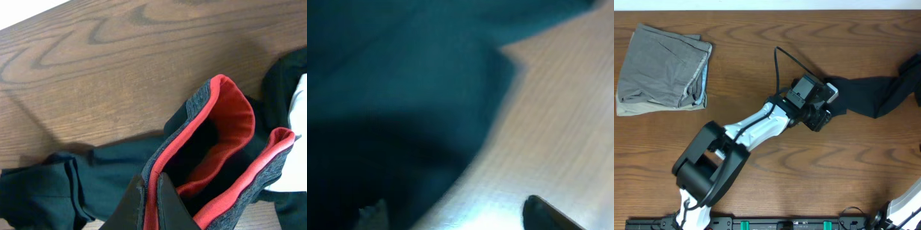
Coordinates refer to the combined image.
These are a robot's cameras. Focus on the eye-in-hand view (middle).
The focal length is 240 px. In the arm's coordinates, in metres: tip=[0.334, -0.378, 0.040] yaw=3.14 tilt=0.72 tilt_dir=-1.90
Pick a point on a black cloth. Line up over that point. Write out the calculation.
Black cloth: pixel (350, 100)
Where the gripper would land: (434, 199)
Error right in the picture ≈ -0.048 m
Error up in the picture ≈ 0.052 m
Picture right, in the arm's axes = (cos(yaw), sin(yaw)) = (cos(3.14), sin(3.14)) = (-1.000, 0.002)
Picture up, in the arm's axes = (-sin(yaw), cos(yaw)) = (-0.002, -1.000)
Move = error right × picture right + error up × picture up = -0.048 × (-1.000, 0.002) + 0.052 × (-0.002, -1.000) = (0.048, -0.052) m
New position = tip + move = (0.334, -0.378) + (0.048, -0.052) = (0.382, -0.430) m
Length of the move = √(0.048² + (-0.052)²) = 0.071 m
Lined up to begin with (within 0.02 m)? 0.071 ≥ 0.02, so no
